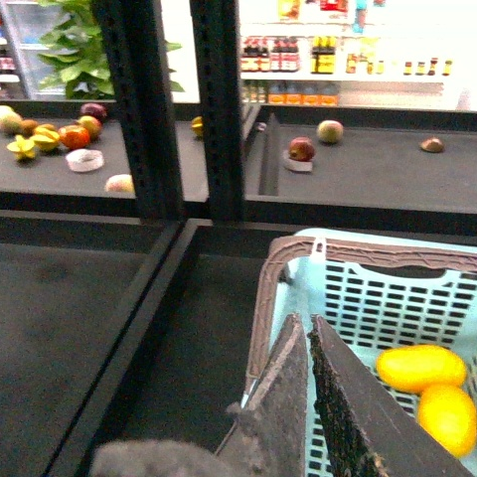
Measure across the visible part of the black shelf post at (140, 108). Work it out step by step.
Real span ≈ 9.1 cm
Edges: (120, 112), (172, 104)
Span in the image = √((172 - 120)² + (112 - 104)²) = 53 px
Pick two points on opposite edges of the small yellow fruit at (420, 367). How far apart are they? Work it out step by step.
Real span ≈ 5.0 cm
Edges: (417, 345), (424, 387)
Span in the image = √((424 - 417)² + (387 - 345)²) = 43 px
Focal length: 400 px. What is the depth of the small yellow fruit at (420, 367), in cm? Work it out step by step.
Depth = focal length · real span / span in the image = 400 · 5.0 / 43 = 46.5 cm
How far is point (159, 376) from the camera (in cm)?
55.2
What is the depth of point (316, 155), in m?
1.25
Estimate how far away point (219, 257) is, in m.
0.79
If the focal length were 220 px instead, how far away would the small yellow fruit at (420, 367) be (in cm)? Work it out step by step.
Depth = focal length · real span / span in the image = 220 · 5.0 / 43 = 25.6 cm
